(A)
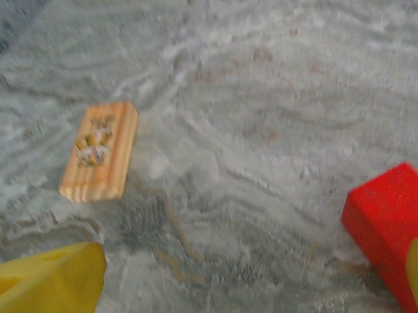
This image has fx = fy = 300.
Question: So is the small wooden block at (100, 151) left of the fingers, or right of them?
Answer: left

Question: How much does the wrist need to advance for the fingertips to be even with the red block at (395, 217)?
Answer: about 0.018 metres

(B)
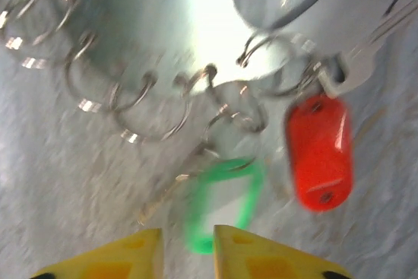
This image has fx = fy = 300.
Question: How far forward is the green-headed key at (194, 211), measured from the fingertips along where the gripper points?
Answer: about 0.016 metres

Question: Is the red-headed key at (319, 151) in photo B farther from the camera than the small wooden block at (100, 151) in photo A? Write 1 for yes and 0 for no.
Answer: 0

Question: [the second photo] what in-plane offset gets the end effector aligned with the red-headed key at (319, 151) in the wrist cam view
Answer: 0.046 metres right, then 0.020 metres up

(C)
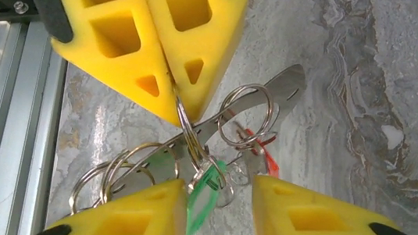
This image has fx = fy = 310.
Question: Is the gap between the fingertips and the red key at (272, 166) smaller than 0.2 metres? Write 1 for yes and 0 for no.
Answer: 1

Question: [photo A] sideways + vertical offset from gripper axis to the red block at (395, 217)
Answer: 0.052 metres right, then 0.001 metres up

